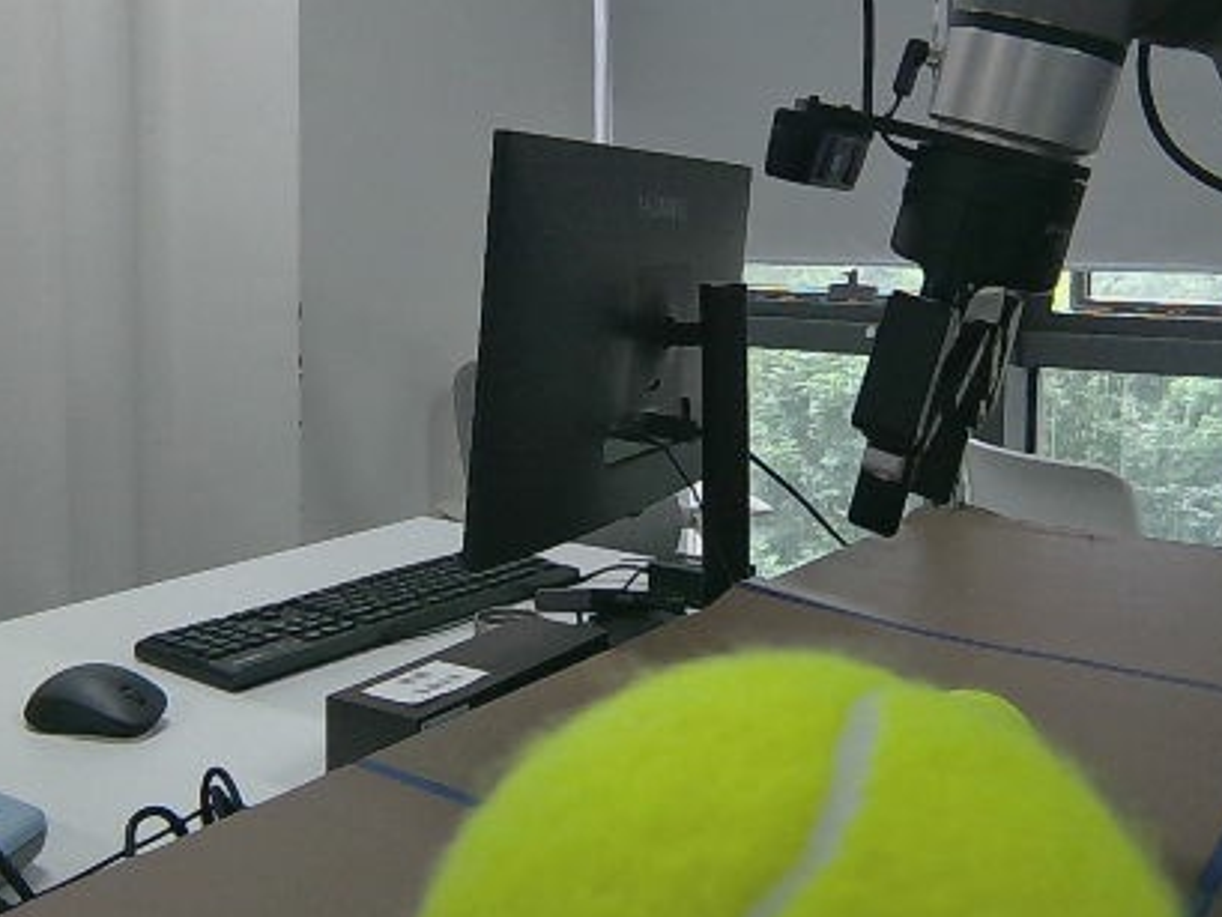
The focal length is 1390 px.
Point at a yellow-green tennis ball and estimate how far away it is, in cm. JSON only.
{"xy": [769, 846], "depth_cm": 9.4}
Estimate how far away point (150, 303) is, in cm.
253.1
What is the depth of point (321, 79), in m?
2.37
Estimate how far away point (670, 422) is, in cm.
124.2
